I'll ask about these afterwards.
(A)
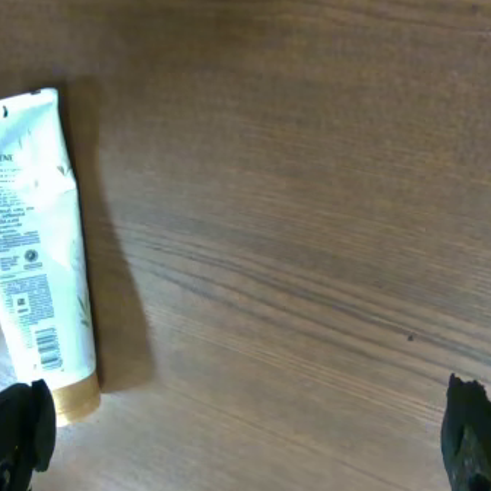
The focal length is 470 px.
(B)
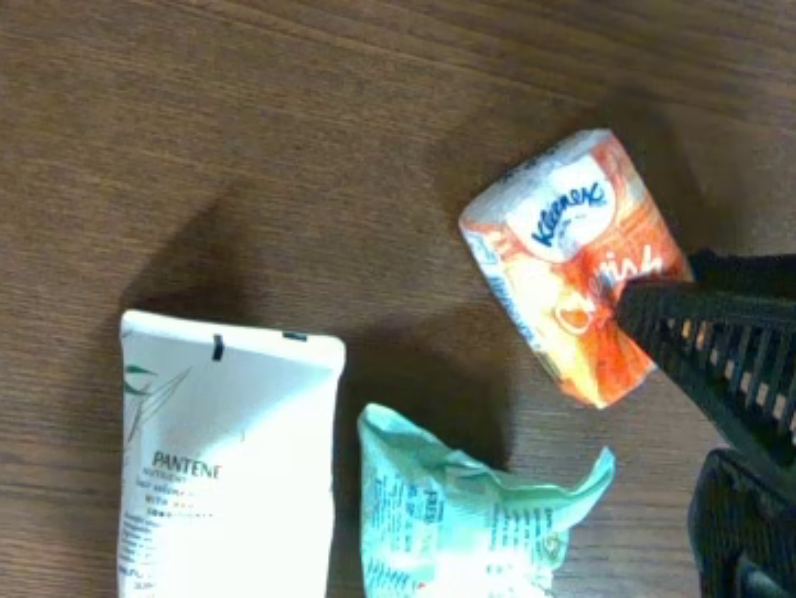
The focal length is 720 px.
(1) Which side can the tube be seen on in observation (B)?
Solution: Left
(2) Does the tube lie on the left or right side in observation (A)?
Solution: Left
